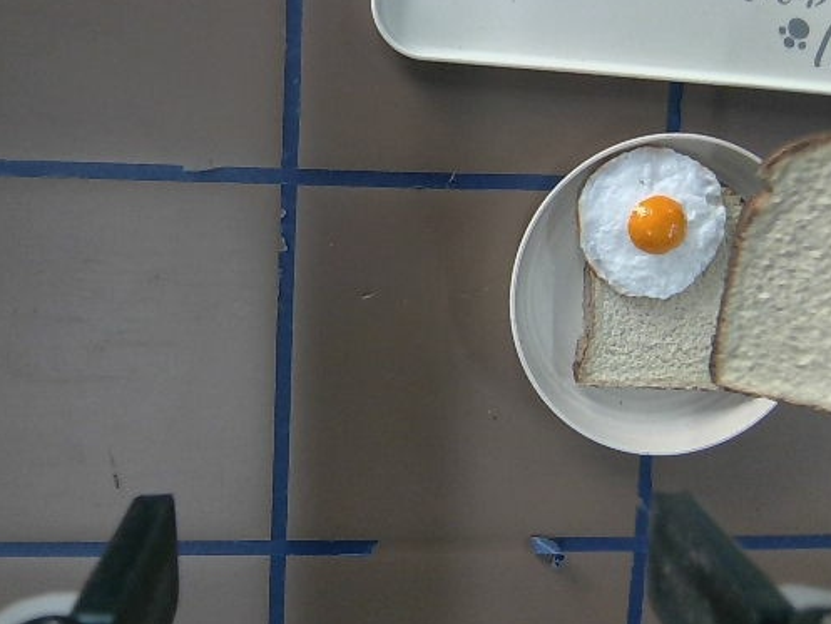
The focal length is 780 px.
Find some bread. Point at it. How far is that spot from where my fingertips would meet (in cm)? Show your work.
Where the fingertips would meet: pixel (405, 513), depth ≈ 16.0 cm
Bread: pixel (796, 325), depth ≈ 34.0 cm
Ahead = object depth − fingertip depth = 34.0 − 16.0 = 18.0 cm
Right of the fingertips ≈ 18.6 cm
Down from the fingertips ≈ -1.8 cm
Distance = √(ahead² + right² + down²) = √(18.0² + 18.6² + (-1.8)²) = 25.9 cm
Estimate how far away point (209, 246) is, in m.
0.474
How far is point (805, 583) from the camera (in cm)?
52.7
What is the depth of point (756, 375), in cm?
35.0
